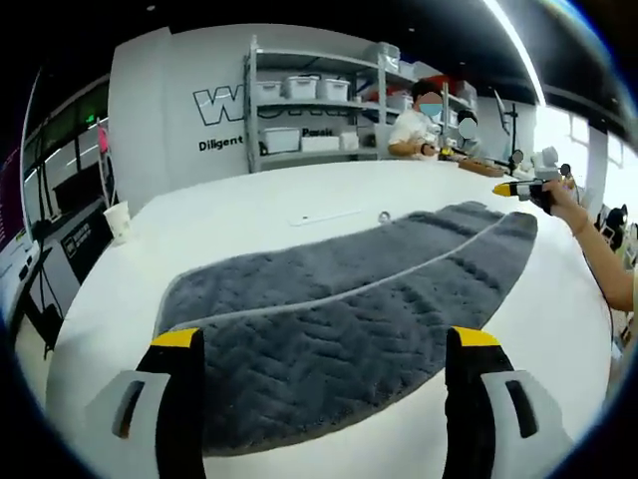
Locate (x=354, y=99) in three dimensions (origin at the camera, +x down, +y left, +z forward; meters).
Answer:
(-1.783, -0.397, 2.258)

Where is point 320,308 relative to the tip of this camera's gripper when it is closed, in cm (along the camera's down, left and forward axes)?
(1.4, 0.0, 6.5)

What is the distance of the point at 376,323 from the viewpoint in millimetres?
170

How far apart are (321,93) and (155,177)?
2.006 metres

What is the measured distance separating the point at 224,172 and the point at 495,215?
2518mm

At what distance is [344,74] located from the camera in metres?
2.299

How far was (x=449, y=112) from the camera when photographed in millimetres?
2589

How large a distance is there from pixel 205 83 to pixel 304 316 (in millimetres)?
2677

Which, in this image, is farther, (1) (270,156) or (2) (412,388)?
(1) (270,156)

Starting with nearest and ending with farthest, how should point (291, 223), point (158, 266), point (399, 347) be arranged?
point (399, 347), point (158, 266), point (291, 223)

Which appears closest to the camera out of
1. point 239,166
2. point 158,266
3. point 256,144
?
point 158,266

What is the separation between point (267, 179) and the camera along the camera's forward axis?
732 mm

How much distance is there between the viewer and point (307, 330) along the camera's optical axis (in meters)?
0.166

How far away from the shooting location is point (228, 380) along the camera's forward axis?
11.3 centimetres

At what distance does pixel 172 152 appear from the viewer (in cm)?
177.8

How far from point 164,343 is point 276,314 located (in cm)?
11.5

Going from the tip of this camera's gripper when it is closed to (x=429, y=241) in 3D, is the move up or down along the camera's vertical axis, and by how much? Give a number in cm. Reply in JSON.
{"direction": "up", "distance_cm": 4.7}

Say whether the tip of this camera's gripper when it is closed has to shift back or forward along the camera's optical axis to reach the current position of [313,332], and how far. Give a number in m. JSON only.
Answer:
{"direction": "forward", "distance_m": 0.040}

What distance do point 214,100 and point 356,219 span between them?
2.451 meters

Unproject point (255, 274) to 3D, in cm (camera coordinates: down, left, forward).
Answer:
(4.1, 7.8, 23.4)

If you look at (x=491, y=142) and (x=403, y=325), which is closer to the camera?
(x=403, y=325)

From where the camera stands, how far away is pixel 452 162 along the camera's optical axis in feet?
4.493

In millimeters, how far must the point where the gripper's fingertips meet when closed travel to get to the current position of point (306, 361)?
44

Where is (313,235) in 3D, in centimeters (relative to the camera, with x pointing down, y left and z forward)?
(-0.7, 1.5, 32.6)

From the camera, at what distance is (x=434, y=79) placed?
9.503 feet

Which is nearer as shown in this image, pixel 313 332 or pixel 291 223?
pixel 313 332

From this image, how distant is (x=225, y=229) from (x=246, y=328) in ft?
0.805
